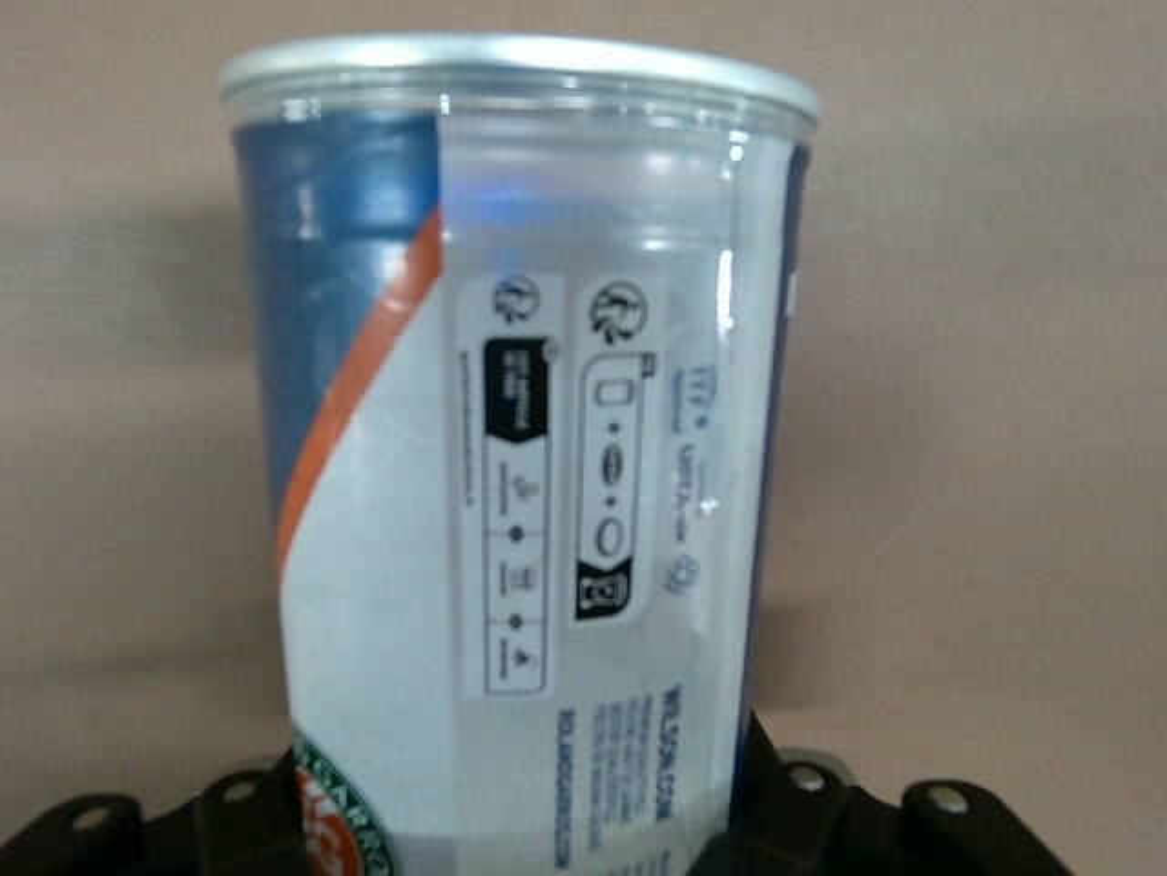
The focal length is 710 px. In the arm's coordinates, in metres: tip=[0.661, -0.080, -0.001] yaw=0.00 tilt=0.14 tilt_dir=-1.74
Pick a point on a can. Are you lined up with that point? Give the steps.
Can: at (531, 457)
Going straight down, the gripper lands at: (544, 674)
Error right in the picture ≈ 0.007 m
Error up in the picture ≈ 0.077 m
Picture right, in the arm's axes = (cos(yaw), sin(yaw)) = (cos(0.00), sin(0.00)) = (1.000, 0.000)
Picture up, in the arm's axes = (-sin(yaw), cos(yaw)) = (0.000, 1.000)
Move = error right × picture right + error up × picture up = 0.007 × (1.000, 0.000) + 0.077 × (0.000, 1.000) = (0.007, 0.077) m
Target = tip + move = (0.661, -0.080) + (0.007, 0.077) = (0.668, -0.003) m
Distance to move = √(0.007² + 0.077²) = 0.077 m
Lined up (within 0.02 m)? 0.077 ≥ 0.02, so no
